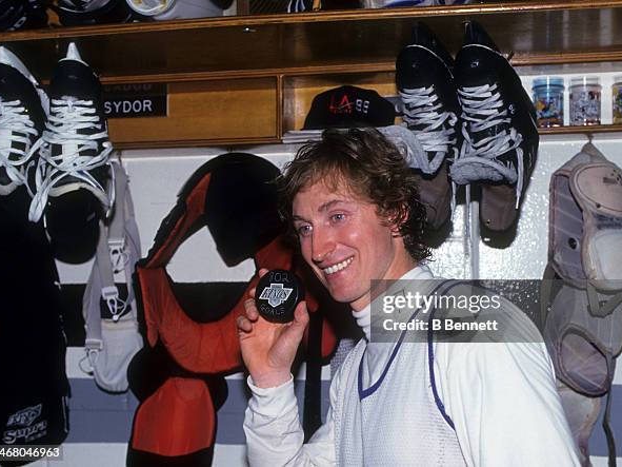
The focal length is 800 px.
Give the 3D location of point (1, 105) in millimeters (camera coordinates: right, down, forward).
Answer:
(-642, -264, 1668)

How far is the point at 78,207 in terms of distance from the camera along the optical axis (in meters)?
1.68

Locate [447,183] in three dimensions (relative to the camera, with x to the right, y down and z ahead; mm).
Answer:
(291, -105, 1706)

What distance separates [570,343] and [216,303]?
2.86 feet

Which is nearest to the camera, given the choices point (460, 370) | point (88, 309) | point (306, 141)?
point (460, 370)

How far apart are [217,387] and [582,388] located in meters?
0.87

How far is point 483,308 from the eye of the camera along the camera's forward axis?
1.24 metres

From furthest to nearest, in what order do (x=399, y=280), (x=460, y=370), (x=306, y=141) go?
(x=306, y=141)
(x=399, y=280)
(x=460, y=370)

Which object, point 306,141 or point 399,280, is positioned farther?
point 306,141

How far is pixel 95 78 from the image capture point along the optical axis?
5.56 feet

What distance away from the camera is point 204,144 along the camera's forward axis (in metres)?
1.93

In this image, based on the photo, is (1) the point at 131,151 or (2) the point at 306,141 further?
(1) the point at 131,151

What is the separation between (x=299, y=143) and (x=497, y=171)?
0.45 metres

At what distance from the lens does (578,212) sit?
1.82m

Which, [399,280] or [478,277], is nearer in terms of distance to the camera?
[399,280]

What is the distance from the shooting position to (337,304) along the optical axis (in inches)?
75.9

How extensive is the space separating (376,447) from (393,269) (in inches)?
12.1

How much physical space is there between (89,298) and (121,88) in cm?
54

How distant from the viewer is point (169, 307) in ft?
6.52

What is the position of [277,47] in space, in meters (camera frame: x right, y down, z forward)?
(-0.08, -0.42, 1.80)

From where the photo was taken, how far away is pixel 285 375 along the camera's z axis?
1.43 metres

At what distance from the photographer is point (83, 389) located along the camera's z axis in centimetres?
215

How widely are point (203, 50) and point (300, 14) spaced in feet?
0.99
